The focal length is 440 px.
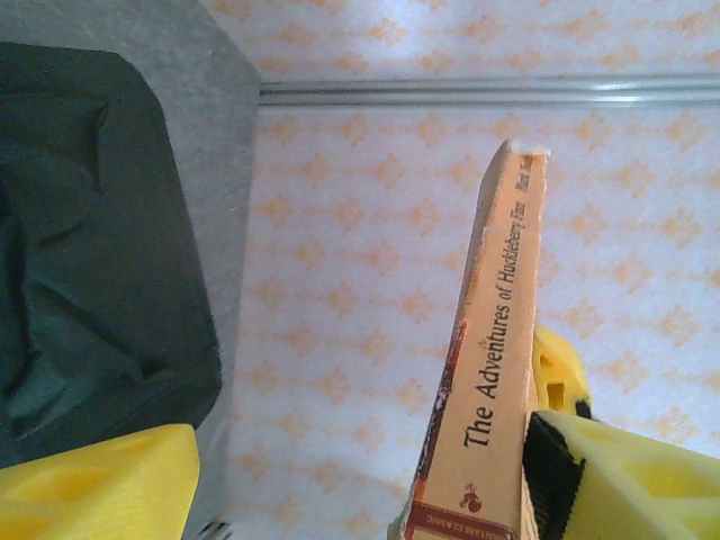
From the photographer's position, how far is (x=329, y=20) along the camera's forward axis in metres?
0.566

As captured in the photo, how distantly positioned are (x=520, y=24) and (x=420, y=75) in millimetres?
176

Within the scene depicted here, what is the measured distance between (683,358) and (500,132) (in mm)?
421

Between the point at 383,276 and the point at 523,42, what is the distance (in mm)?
378

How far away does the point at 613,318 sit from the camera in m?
0.641

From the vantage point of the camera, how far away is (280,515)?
2.336ft

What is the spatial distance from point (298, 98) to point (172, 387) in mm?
542

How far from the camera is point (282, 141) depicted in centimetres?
75.8

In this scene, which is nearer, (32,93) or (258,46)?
(32,93)

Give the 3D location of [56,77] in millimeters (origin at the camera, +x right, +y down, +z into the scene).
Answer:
(-176, -114, 258)

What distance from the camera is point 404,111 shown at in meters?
0.718

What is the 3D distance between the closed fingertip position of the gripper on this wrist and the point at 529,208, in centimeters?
9.9

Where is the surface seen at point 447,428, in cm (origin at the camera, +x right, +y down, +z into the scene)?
(1.9, 3.3, 9.3)

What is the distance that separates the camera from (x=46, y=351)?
0.825 ft

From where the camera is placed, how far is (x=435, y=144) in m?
0.705

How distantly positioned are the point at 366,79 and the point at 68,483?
72.1cm

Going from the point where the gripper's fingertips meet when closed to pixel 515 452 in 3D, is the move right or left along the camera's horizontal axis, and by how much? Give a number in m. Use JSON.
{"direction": "right", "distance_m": 0.032}

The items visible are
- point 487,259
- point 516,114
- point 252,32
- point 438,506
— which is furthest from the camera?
point 516,114

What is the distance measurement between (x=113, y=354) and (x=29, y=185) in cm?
12.4

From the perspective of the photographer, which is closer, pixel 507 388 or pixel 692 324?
pixel 507 388

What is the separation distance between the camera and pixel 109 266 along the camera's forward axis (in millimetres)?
287

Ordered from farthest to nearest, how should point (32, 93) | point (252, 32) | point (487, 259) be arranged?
point (252, 32) → point (32, 93) → point (487, 259)

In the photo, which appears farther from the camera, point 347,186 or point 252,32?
point 347,186

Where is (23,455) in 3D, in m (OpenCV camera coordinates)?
(-0.188, 0.104, 0.249)

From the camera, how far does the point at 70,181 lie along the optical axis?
10.14 inches

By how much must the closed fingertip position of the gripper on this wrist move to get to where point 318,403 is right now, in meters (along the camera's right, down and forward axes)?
(-0.058, 0.178, 0.617)

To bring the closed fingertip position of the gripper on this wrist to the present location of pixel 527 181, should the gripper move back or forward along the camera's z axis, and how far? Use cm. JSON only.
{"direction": "forward", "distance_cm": 7.0}
